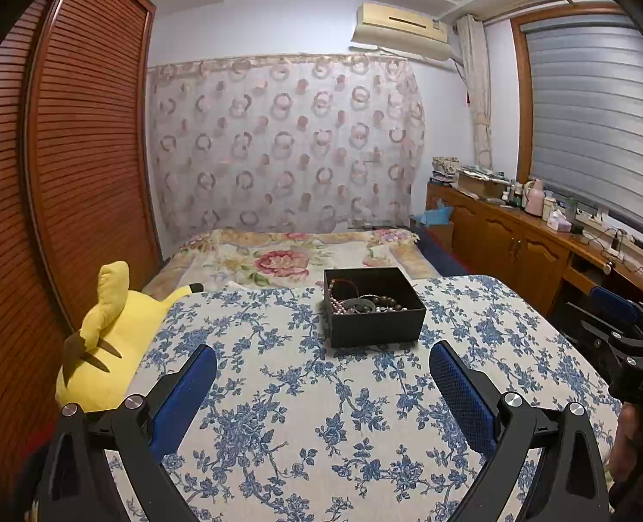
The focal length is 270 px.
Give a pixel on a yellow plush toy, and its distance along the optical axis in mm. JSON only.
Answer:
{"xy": [109, 339], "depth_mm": 428}

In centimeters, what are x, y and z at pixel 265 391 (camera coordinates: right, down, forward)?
(-6.4, 14.9, 27.3)

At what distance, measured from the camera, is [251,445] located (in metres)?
0.206

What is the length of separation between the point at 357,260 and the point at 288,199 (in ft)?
3.602

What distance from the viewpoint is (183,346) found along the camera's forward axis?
33.1 cm

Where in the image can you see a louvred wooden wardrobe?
(66, 192)

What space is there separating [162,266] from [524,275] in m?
1.965

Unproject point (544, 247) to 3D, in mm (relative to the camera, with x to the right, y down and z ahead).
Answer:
(1209, -90, 1058)

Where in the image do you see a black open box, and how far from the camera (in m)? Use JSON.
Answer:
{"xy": [374, 321], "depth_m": 0.326}

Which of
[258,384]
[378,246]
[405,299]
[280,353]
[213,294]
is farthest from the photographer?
[378,246]

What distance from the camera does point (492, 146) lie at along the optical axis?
177.1 centimetres

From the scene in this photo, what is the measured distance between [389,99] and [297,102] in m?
0.766

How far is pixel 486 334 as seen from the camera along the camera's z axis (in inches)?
13.77

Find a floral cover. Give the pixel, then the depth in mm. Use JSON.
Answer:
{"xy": [289, 257], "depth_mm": 1275}

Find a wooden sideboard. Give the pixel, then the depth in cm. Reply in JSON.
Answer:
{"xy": [517, 240], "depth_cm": 126.2}

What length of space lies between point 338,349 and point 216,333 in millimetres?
182

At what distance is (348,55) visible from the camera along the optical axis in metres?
1.682

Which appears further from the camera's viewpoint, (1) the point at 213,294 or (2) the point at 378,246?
(2) the point at 378,246

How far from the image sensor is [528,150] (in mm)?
1431

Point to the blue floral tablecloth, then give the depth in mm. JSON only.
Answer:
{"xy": [307, 408], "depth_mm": 252}

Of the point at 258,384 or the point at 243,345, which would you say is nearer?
the point at 258,384

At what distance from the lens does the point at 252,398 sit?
26.1cm

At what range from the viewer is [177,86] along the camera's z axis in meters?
1.564
